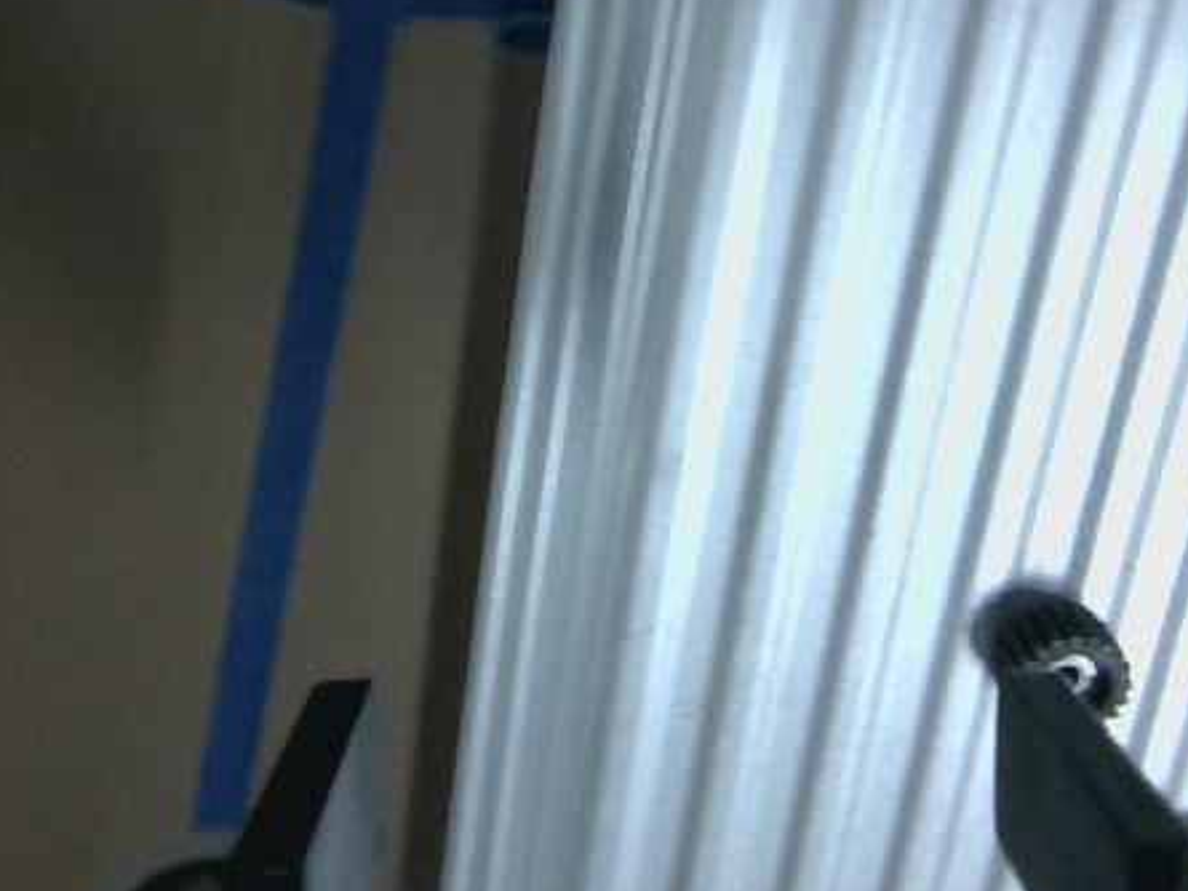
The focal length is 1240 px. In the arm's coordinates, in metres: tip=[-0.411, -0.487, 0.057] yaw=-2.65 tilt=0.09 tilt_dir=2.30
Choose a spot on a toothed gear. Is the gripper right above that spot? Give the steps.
Toothed gear: pixel (1045, 630)
Where the gripper would land: (649, 532)
Error right in the image ≈ 0.070 m
Error up in the image ≈ -0.019 m
Image right, in the arm's axes = (cos(yaw), sin(yaw)) = (cos(-2.65), sin(-2.65)) = (-0.882, -0.472)
Image up, in the arm's axes = (-sin(yaw), cos(yaw)) = (0.472, -0.882)
Move = error right * image right + error up * image up = 0.070 * (-0.882, -0.472) + (-0.019) * (0.472, -0.882) = (-0.071, -0.016) m
Goal = tip + move = (-0.411, -0.487) + (-0.071, -0.016) = (-0.482, -0.503) m
Length of the move = sqrt((-0.071)^2 + (-0.016)^2) = 0.073 m
Lined up (within 0.02 m)? 0.073 >= 0.02, so no
